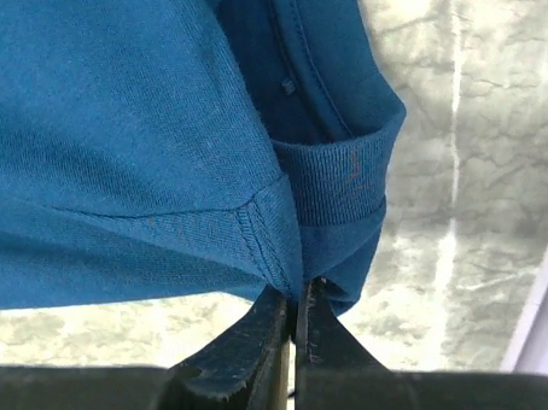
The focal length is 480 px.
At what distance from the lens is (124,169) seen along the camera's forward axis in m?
0.151

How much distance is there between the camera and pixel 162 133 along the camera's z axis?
0.464 ft

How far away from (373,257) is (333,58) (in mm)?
72

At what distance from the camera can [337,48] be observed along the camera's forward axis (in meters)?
0.151

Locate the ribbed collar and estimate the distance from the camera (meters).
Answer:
[340,179], 0.144 meters

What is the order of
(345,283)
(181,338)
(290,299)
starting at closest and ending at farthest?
(290,299), (345,283), (181,338)

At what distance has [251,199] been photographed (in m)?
0.137

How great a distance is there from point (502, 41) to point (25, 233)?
0.179m

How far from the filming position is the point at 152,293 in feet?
0.594

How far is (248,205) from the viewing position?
5.43 inches

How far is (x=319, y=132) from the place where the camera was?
0.522ft

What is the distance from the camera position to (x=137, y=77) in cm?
13.9

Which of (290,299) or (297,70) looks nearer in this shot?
(290,299)

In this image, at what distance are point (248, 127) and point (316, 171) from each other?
0.025 m

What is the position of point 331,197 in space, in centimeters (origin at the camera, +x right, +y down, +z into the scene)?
(1.8, -0.2, 14.6)

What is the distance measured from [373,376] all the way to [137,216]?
5.19 inches

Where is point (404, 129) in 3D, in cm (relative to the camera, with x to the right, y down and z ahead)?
(4.6, -2.7, 16.5)

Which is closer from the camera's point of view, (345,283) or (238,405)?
(238,405)
